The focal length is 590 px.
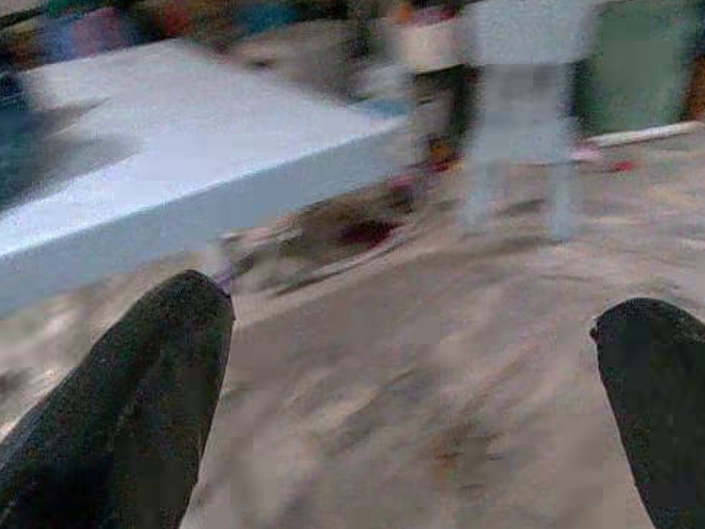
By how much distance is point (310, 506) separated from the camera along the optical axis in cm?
100.7

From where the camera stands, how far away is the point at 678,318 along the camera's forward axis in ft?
0.283

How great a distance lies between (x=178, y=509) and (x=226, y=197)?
38.8 cm

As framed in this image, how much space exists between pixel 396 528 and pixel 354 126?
0.707 metres

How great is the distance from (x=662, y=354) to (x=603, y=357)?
0.021 meters

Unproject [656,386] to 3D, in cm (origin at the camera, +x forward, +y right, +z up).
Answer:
(8.3, 4.4, -1.8)

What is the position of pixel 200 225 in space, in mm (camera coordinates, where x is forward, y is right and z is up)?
(448, -114, 29)

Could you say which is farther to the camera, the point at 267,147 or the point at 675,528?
the point at 267,147

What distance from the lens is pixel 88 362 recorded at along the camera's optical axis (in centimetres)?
7.3

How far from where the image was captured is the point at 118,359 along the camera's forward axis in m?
0.072

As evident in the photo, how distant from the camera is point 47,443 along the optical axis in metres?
0.060

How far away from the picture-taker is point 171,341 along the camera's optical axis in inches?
3.06

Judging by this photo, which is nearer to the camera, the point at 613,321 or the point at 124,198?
the point at 613,321

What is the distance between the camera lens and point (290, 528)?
0.975m

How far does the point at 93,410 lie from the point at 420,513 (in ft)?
3.261

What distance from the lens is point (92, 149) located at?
539mm

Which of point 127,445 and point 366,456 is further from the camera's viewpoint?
point 366,456
